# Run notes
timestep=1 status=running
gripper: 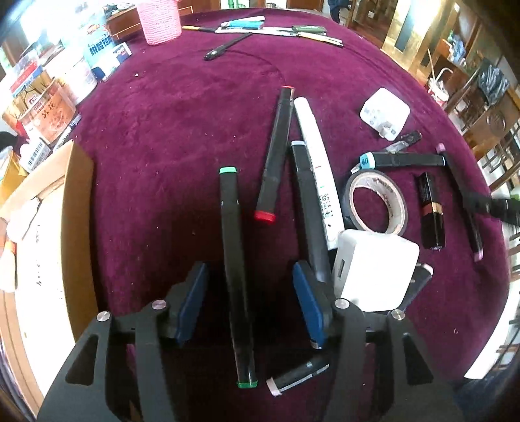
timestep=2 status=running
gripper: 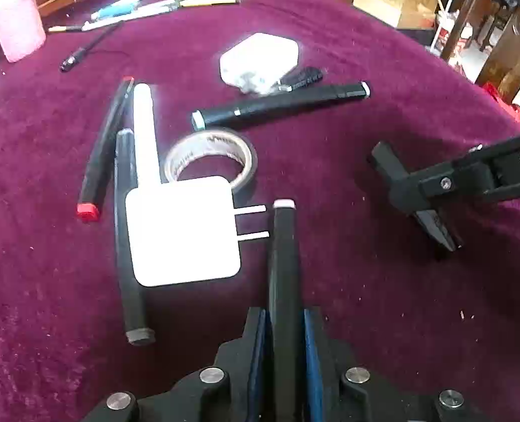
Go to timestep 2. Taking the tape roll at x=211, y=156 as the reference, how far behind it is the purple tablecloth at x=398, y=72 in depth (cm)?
7.2

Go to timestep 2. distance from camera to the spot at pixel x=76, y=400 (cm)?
11.5

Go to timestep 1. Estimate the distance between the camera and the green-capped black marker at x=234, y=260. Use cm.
11.2

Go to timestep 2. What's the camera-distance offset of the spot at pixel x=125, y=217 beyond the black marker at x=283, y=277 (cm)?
3.8

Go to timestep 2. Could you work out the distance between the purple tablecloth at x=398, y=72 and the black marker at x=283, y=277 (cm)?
26.4

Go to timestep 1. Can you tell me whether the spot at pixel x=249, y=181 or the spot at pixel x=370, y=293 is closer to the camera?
spot at pixel x=370, y=293

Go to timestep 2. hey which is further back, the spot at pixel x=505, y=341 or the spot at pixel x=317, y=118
spot at pixel x=317, y=118

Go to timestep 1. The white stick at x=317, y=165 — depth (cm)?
13.7

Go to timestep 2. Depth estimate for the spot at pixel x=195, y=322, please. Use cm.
14.1

